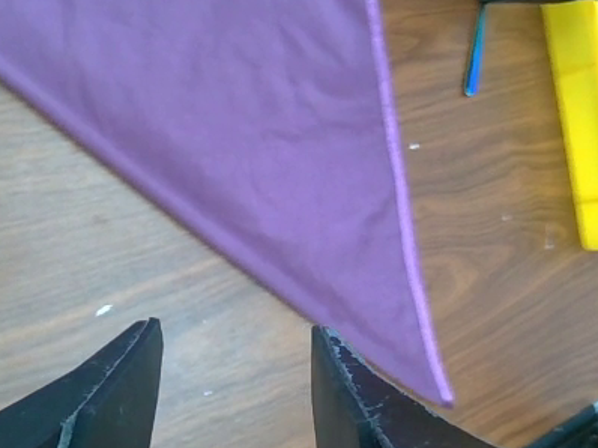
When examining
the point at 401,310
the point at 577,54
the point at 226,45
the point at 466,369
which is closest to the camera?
the point at 226,45

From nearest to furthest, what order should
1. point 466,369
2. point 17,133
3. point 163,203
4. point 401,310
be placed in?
1. point 17,133
2. point 163,203
3. point 401,310
4. point 466,369

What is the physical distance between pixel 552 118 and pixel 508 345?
0.224m

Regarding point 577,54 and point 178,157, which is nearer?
point 178,157

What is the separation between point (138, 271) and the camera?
0.360 meters

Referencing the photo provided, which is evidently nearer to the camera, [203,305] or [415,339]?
[203,305]

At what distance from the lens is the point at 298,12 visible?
1.423 feet

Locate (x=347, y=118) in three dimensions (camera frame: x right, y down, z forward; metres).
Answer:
(0.037, -0.081, 0.452)

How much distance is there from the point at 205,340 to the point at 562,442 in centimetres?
37.7

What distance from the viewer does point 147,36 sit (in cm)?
37.2

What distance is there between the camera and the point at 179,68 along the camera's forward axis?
382 mm

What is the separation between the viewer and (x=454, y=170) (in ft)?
1.668

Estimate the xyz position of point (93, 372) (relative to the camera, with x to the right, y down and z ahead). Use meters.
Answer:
(-0.037, 0.027, 0.103)

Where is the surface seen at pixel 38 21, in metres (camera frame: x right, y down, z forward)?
(-0.154, -0.119, 0.337)

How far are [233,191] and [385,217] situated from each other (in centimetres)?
13.1

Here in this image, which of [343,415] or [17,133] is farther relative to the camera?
[17,133]

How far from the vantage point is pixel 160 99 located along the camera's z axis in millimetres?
373

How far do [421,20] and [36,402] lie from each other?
477mm

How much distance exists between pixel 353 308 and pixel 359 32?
0.214 metres

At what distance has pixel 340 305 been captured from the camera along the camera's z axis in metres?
0.435

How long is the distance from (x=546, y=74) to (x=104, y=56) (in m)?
0.424

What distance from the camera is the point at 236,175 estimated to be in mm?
399

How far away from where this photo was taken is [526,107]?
562 millimetres
